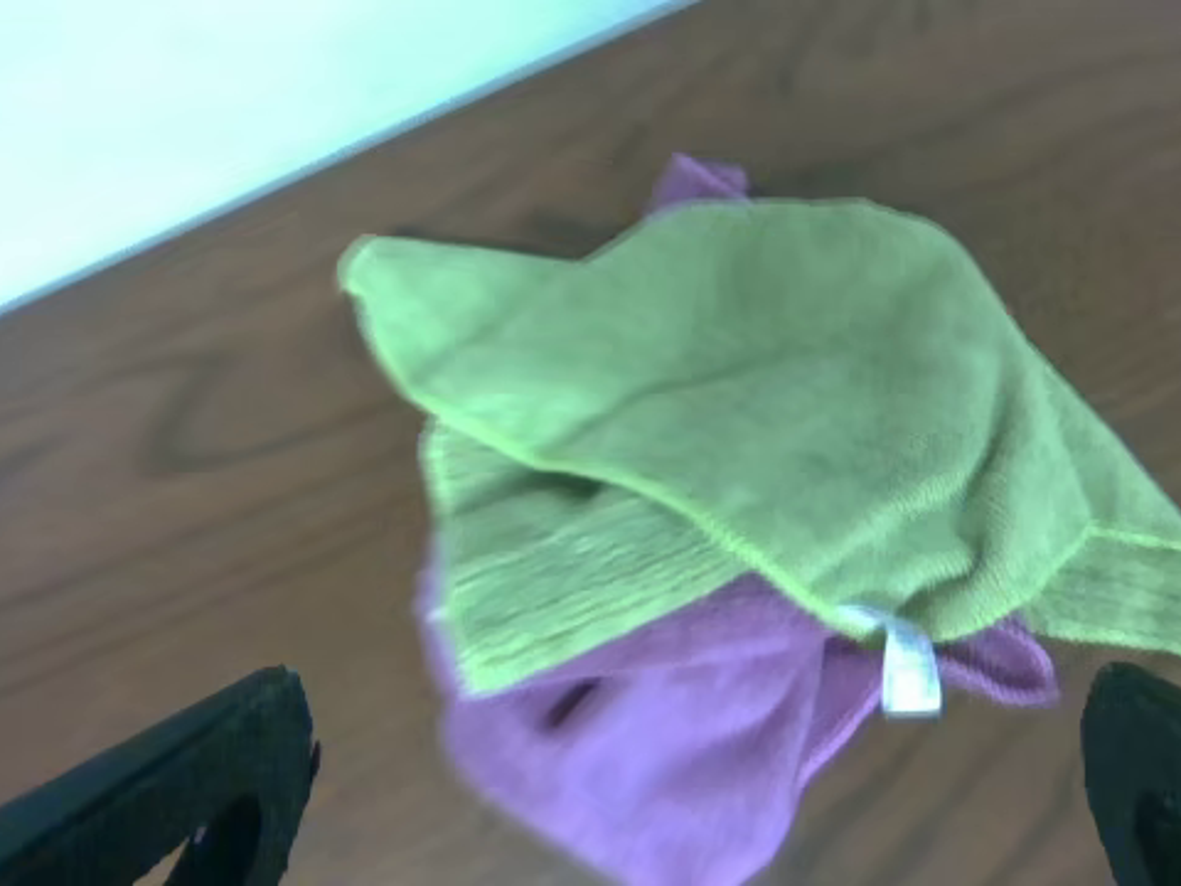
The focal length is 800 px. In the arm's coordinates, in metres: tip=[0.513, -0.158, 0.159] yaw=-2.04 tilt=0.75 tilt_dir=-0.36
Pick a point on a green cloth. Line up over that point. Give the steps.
Green cloth: at (736, 397)
Spot straight below the gripper: (735, 716)
Gap right in the picture ≈ 0.001 m
Gap up in the picture ≈ 0.095 m
Picture right, in the arm's axes = (cos(yaw), sin(yaw)) = (cos(-2.04), sin(-2.04)) = (-0.452, -0.892)
Picture up, in the arm's axes = (-sin(yaw), cos(yaw)) = (0.892, -0.452)
Move = gap right * picture right + gap up * picture up = 0.001 * (-0.452, -0.892) + 0.095 * (0.892, -0.452) = (0.084, -0.044) m
New position = tip + move = (0.513, -0.158) + (0.084, -0.044) = (0.597, -0.202) m
Distance to move = sqrt(0.084^2 + (-0.044)^2) = 0.095 m
Lined up to begin with (within 0.02 m)? 0.095 >= 0.02, so no
